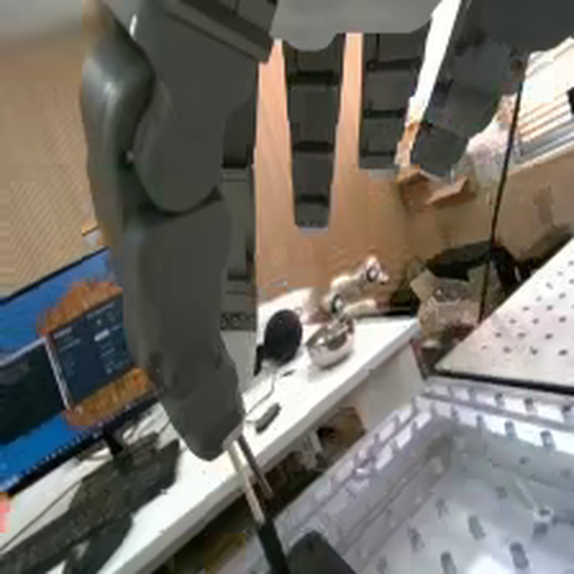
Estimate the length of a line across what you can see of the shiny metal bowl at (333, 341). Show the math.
Physical size ≈ 9.8 cm
Opposite edges: (310, 356), (352, 331)
Size in pixels = √((352 - 310)² + (356 - 331)²) = 49 px
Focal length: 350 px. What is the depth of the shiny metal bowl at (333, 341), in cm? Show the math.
Distance from the camera = focal length · physical size / size in pixels = 350 · 9.8 / 49 = 70.0 cm
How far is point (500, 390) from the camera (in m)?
0.286
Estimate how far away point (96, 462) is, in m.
1.022
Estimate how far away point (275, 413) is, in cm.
67.4
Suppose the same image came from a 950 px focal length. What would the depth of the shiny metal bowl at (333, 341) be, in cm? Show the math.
Distance from the camera = focal length · physical size / size in pixels = 950 · 9.8 / 49 = 190.0 cm
